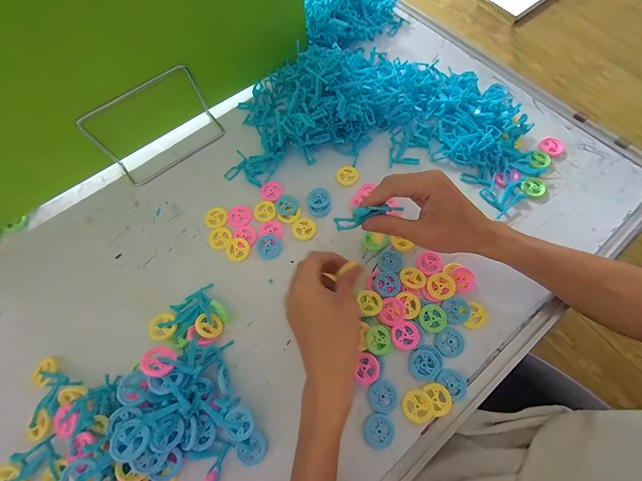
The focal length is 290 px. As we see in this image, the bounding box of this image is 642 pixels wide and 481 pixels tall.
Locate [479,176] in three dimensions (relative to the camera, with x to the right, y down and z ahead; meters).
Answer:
(0.212, -0.085, 0.389)

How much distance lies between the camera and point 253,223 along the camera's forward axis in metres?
0.38

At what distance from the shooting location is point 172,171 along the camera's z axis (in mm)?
418

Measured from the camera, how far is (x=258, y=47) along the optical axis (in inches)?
17.48

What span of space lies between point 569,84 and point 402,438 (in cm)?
135.8

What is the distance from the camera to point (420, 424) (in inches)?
11.29

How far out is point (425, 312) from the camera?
1.064 ft

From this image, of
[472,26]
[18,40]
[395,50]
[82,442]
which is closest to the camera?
[82,442]

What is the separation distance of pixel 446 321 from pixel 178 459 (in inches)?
11.72

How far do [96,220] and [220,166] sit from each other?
17.6 centimetres

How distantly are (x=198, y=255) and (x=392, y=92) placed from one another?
32.6 centimetres

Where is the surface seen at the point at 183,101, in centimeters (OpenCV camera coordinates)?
(-20.2, -20.4, 42.7)

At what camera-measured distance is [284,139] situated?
388 millimetres

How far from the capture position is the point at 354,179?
39.6cm

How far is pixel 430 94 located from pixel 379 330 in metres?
0.34

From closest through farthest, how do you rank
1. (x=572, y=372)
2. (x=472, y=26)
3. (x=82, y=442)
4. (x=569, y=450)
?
(x=82, y=442)
(x=569, y=450)
(x=572, y=372)
(x=472, y=26)

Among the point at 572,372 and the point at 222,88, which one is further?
the point at 572,372

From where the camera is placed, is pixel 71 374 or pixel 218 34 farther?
pixel 218 34

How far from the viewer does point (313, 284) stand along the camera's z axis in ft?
0.88

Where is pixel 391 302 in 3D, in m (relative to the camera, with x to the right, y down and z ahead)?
(0.078, 0.069, 0.324)

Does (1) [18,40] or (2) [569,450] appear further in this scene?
(1) [18,40]

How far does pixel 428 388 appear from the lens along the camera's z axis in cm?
29.6

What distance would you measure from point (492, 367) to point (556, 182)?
0.26m
